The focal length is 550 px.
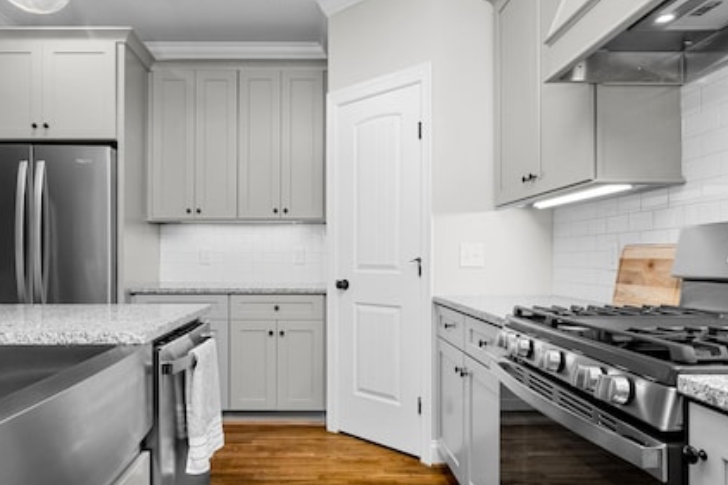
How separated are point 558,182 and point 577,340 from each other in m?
1.20

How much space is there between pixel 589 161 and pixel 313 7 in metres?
2.39

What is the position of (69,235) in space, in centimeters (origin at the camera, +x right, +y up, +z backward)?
(-185, 4, -333)

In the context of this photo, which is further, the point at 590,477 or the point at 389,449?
the point at 389,449

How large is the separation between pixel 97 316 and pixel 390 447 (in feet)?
6.71

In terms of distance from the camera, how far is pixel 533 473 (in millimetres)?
1534

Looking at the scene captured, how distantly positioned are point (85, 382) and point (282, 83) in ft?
11.7

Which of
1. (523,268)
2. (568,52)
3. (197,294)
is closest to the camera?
(568,52)

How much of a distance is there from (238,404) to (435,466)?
61.2 inches

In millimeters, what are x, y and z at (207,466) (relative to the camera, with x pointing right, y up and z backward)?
(-521, -746, -1753)

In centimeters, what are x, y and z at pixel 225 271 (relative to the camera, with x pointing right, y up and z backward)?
(-116, -25, -448)

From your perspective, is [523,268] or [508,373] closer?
[508,373]

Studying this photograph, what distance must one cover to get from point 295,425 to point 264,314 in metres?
0.81

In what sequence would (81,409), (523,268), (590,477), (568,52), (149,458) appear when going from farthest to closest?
1. (523,268)
2. (568,52)
3. (149,458)
4. (590,477)
5. (81,409)

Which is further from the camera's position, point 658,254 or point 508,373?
point 658,254

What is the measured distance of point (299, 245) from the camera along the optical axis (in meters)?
4.55

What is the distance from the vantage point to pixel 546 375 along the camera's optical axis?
1.48m

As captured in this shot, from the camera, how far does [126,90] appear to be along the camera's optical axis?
365 centimetres

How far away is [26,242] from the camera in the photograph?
326cm

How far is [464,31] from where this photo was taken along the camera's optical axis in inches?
127

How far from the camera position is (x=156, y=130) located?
13.8 ft

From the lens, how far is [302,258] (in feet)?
14.9

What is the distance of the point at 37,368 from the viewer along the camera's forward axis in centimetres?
138
